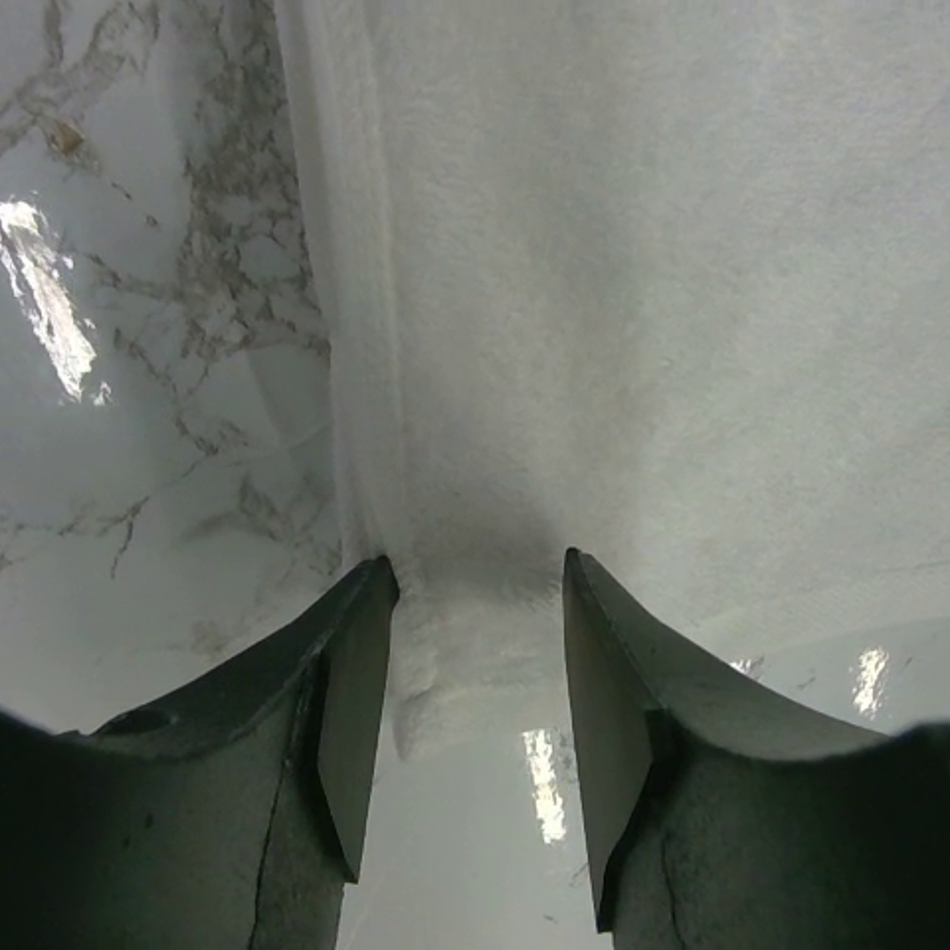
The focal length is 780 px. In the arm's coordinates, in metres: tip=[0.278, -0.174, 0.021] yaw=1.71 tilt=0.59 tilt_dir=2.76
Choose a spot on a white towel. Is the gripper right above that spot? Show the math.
White towel: pixel (713, 295)
Going straight down, the gripper lands at: (459, 555)
Error right in the picture: about 0.049 m
Error up in the picture: about 0.051 m
Picture right, in the arm's axes = (cos(yaw), sin(yaw)) = (cos(1.71), sin(1.71)) = (-0.139, 0.990)
Picture up, in the arm's axes = (-sin(yaw), cos(yaw)) = (-0.990, -0.139)
Move = error right * picture right + error up * picture up = 0.049 * (-0.139, 0.990) + 0.051 * (-0.990, -0.139) = (-0.057, 0.041) m
New position = tip + move = (0.278, -0.174) + (-0.057, 0.041) = (0.221, -0.133) m
Distance to move = sqrt((-0.057)^2 + 0.041^2) = 0.070 m
Lined up (within 0.02 m)? 0.070 >= 0.02, so no
